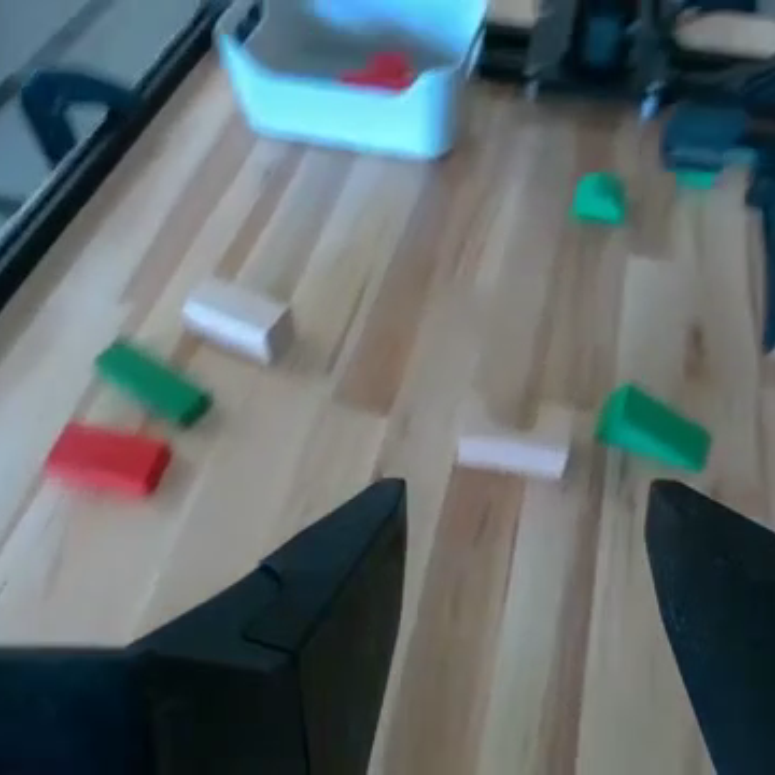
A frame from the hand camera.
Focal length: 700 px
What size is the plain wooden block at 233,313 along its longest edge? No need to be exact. 7 cm
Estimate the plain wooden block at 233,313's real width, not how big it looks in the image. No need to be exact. 4 cm
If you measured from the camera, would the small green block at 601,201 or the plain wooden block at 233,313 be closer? the plain wooden block
